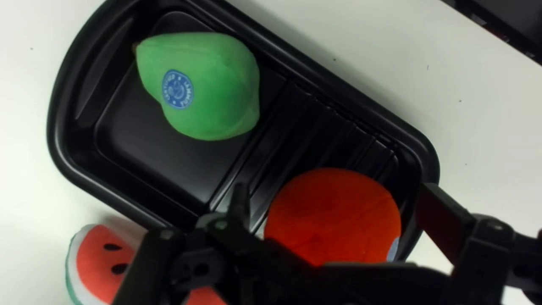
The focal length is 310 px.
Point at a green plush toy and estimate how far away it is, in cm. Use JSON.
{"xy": [211, 89], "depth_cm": 16.4}
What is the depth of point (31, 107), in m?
0.231
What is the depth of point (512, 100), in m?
0.226
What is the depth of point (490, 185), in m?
0.234
